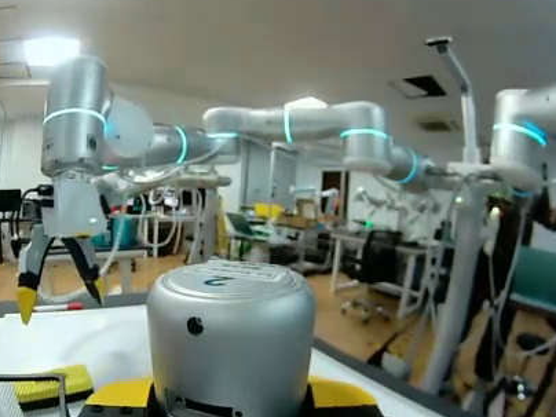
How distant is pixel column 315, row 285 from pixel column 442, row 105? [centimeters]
306 cm
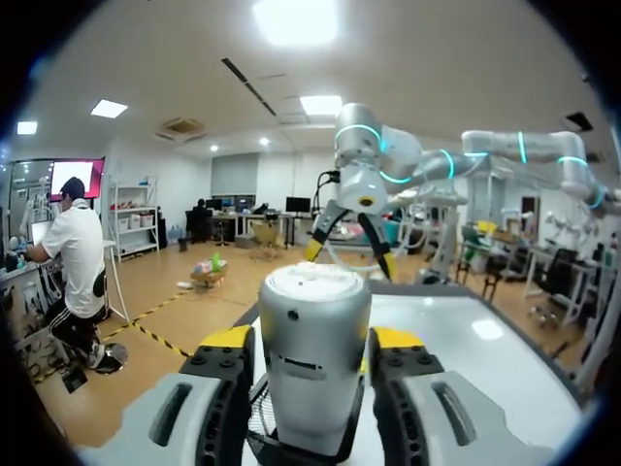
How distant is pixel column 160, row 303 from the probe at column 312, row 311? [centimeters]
239 cm
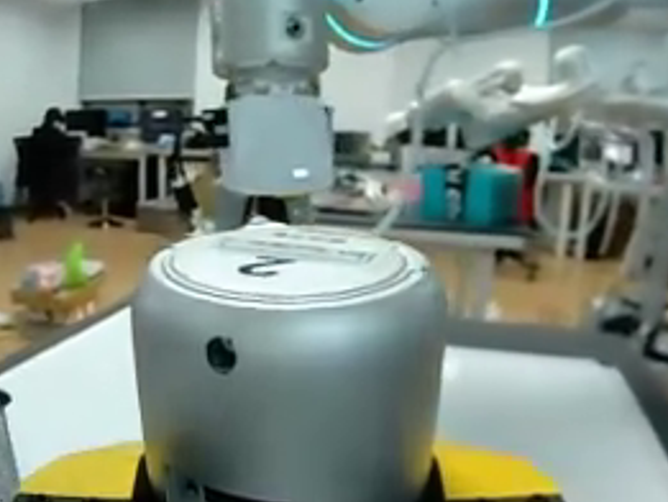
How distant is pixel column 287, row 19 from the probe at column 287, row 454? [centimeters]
37 cm
